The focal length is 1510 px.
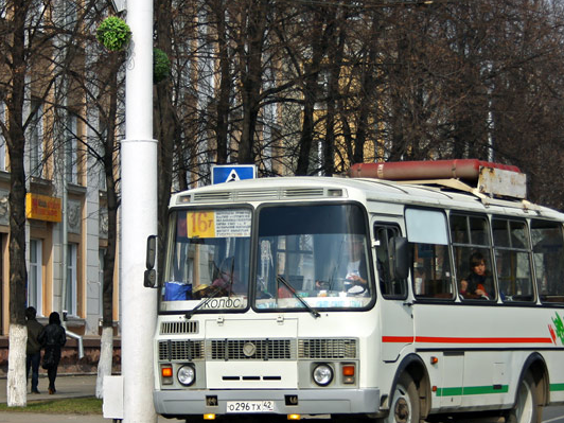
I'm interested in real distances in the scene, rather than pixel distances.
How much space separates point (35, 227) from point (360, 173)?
24.2 m

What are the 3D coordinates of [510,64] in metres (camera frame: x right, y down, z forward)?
(5.22, -3.37, 34.71)

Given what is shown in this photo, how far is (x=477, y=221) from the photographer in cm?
1822

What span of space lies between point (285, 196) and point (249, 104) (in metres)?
9.94

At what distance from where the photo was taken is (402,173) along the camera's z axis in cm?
1908

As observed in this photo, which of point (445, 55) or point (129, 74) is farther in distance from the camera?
point (445, 55)

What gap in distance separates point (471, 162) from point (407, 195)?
228 centimetres

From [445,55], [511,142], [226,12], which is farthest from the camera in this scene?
[511,142]

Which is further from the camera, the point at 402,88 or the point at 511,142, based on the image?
the point at 511,142

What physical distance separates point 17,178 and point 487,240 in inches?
371

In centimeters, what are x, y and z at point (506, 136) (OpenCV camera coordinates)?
(545, -183, 3692)

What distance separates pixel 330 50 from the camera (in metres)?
28.3

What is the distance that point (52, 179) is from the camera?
139 ft

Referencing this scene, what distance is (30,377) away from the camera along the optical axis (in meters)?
32.0

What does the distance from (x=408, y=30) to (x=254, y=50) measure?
462 centimetres

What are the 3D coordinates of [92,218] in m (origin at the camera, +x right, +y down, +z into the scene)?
(-5.76, 0.23, 45.85)

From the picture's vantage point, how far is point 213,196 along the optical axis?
53.9 ft

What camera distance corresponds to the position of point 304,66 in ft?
91.0

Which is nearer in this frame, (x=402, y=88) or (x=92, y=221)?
(x=402, y=88)

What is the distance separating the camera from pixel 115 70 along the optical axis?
927 inches

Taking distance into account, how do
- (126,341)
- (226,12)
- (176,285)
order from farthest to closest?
(226,12), (126,341), (176,285)

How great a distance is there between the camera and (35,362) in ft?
99.5

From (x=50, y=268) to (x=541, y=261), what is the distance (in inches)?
995
